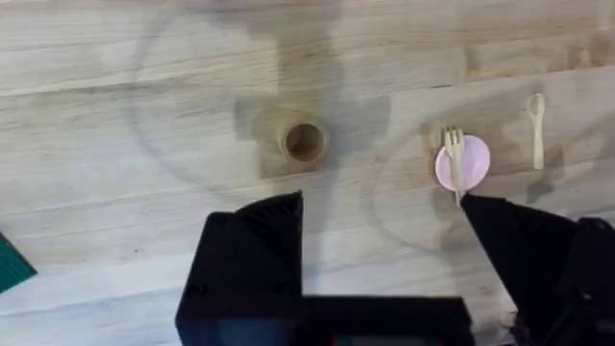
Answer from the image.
Tell me how far into the scene the spot at pixel (535, 166) sits, measured from the camera. Round it.
It's about 51 centimeters away.
Tell me how far into the scene the spot at pixel (331, 34) sits, measured from the camera. Round it.
It's about 42 centimeters away.
Tell me how far into the scene the spot at pixel (97, 53) sits, measured from the camera. Round it.
It's about 39 centimeters away.
Tell me how far into the scene the spot at pixel (27, 162) sits, measured from the camera. Round it.
It's about 41 centimeters away.
